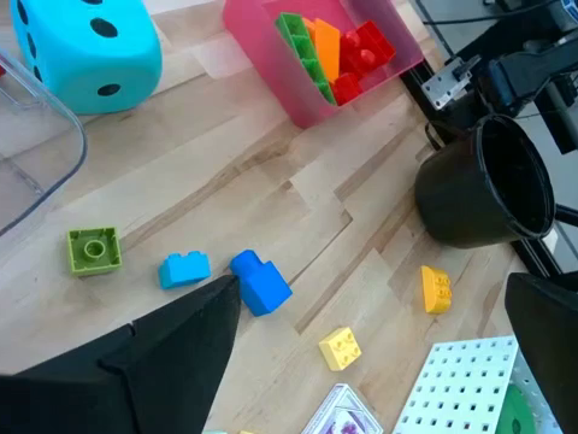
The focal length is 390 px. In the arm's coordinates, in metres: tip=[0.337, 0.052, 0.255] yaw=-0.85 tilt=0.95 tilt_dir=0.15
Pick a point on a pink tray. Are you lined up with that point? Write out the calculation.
Pink tray: at (267, 60)
Where the gripper would land if lowered straight down: (150, 350)
Gap right in the image ≈ 0.062 m
Gap up in the image ≈ 0.316 m
Image right, in the arm's axes = (cos(yaw), sin(yaw)) = (cos(-0.85), sin(-0.85)) = (0.660, -0.751)
Image up, in the arm's axes = (-sin(yaw), cos(yaw)) = (0.751, 0.660)
Move = gap right × image right + gap up × image up = 0.062 × (0.660, -0.751) + 0.316 × (0.751, 0.660) = (0.278, 0.162) m
Goal = tip + move = (0.337, 0.052) + (0.278, 0.162) = (0.615, 0.214) m
Distance to move = √(0.278² + 0.162²) = 0.322 m
Lined up (within 0.02 m)? 0.322 ≥ 0.02, so no
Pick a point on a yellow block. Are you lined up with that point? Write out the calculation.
Yellow block: at (340, 347)
Where the gripper would land if lowered straight down: (150, 350)
Gap right in the image ≈ 0.174 m
Gap up in the image ≈ 0.011 m
Image right, in the arm's axes = (cos(yaw), sin(yaw)) = (cos(-0.85), sin(-0.85)) = (0.660, -0.751)
Image up, in the arm's axes = (-sin(yaw), cos(yaw)) = (0.751, 0.660)
Move = gap right × image right + gap up × image up = 0.174 × (0.660, -0.751) + 0.011 × (0.751, 0.660) = (0.123, -0.123) m
Goal = tip + move = (0.337, 0.052) + (0.123, -0.123) = (0.460, -0.071) m
Distance to move = √(0.123² + (-0.123)²) = 0.174 m
Lined up (within 0.02 m)? 0.174 ≥ 0.02, so no
